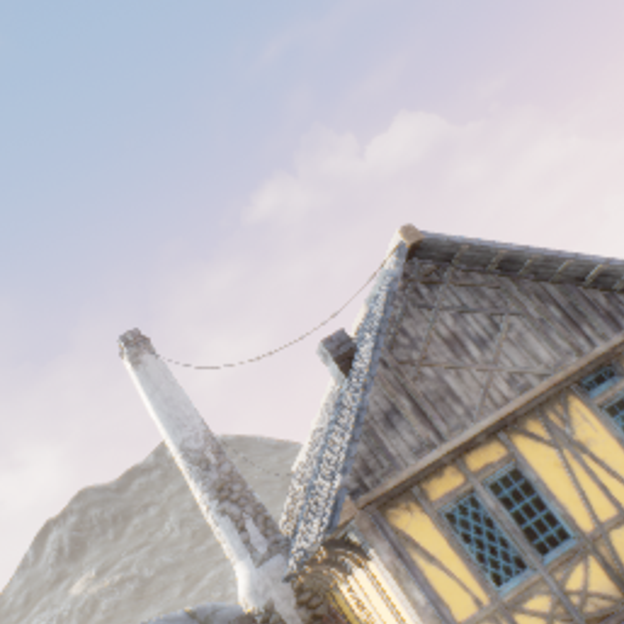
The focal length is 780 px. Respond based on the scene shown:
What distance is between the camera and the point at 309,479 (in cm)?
1567

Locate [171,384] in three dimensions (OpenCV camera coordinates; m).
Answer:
(-3.17, 1.60, 16.64)

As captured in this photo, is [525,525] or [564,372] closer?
[525,525]

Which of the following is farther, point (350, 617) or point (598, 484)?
point (350, 617)

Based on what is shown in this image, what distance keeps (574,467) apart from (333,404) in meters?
4.87

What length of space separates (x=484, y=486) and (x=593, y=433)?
1900mm

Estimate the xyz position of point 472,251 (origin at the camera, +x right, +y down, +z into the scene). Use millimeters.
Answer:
(2316, -918, 12417)

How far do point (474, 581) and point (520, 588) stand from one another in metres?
0.60

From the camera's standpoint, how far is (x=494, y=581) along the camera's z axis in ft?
36.0

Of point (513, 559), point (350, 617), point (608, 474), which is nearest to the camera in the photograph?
point (513, 559)

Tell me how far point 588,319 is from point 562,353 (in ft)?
2.60

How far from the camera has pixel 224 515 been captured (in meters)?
15.5

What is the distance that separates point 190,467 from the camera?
627 inches

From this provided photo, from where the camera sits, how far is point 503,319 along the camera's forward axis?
40.9 feet

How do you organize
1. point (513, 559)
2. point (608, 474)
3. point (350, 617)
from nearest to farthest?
1. point (513, 559)
2. point (608, 474)
3. point (350, 617)

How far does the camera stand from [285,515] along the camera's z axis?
2146 cm

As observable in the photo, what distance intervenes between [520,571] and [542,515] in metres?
0.87

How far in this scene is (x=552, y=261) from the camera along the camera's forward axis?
12.5 meters

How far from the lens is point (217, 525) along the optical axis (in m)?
15.6

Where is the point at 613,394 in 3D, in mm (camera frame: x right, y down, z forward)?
(4330, 1240, 12454)

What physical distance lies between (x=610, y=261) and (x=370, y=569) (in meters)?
5.79

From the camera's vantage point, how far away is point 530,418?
12111mm
